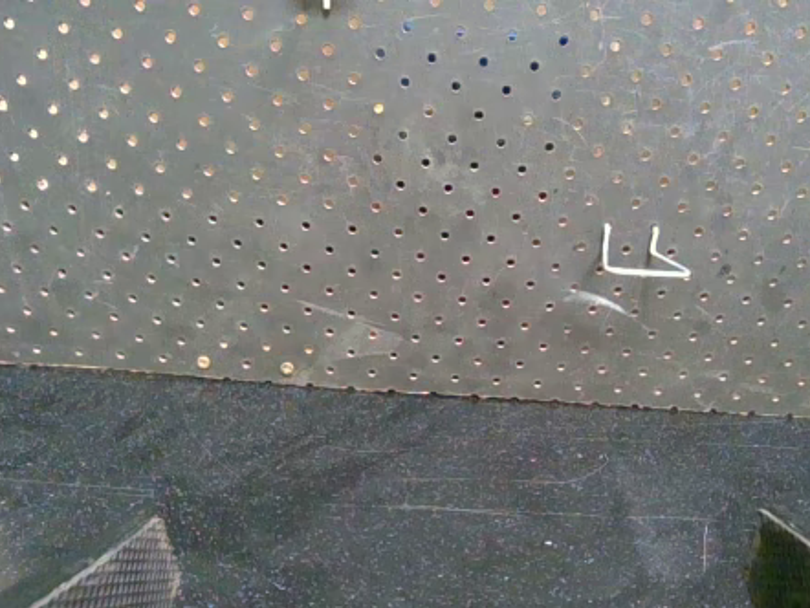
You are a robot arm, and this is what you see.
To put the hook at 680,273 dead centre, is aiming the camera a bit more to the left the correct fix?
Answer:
no
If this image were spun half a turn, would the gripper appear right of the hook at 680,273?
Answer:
yes
